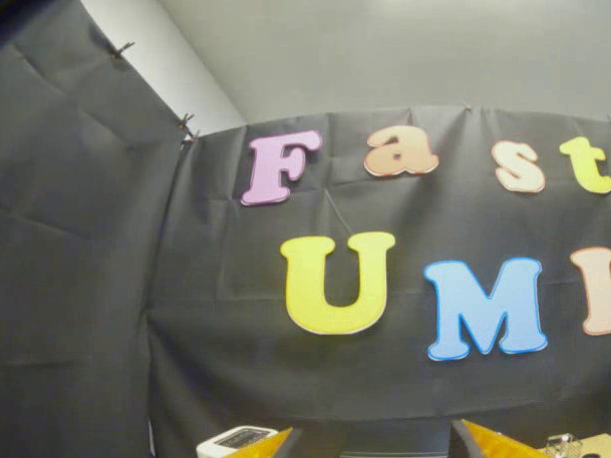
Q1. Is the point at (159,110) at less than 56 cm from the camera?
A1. Nope.

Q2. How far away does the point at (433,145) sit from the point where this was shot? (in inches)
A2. 43.2 in.

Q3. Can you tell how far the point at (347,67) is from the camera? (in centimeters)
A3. 258.5 cm.

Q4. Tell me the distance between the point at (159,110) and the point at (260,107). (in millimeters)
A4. 2003 mm.

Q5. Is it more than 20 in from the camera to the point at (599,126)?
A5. Yep.

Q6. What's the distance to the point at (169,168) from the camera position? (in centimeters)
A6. 135.1 cm.

